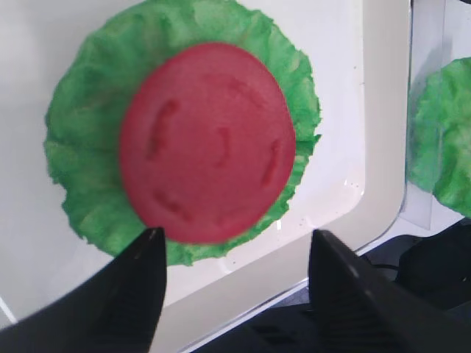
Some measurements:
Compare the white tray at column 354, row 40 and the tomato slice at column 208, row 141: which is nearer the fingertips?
The tomato slice is closer.

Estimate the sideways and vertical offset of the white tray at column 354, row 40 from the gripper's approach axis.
You'd move 6.5 cm right and 5.8 cm up.

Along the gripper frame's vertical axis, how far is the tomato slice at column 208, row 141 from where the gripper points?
Move 2.7 cm up.

